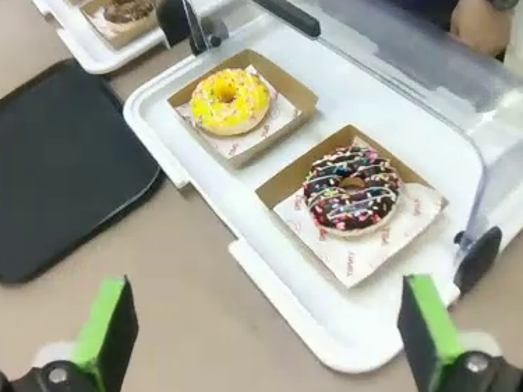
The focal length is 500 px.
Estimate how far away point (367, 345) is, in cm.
39.3
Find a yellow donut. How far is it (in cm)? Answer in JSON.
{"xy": [229, 101], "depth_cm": 61.0}
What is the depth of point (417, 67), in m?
0.350
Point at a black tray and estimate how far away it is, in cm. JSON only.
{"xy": [49, 163], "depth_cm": 63.4}
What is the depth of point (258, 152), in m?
0.554
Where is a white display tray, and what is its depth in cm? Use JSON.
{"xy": [347, 324], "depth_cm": 41.1}
